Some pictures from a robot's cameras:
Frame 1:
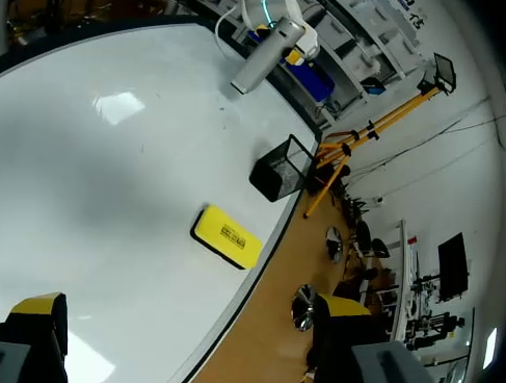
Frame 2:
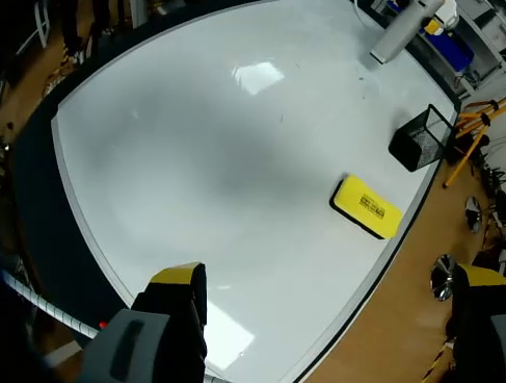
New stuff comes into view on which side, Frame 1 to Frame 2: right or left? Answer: left
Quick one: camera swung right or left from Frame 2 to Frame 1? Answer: right
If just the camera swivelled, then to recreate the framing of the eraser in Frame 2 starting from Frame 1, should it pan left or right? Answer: left
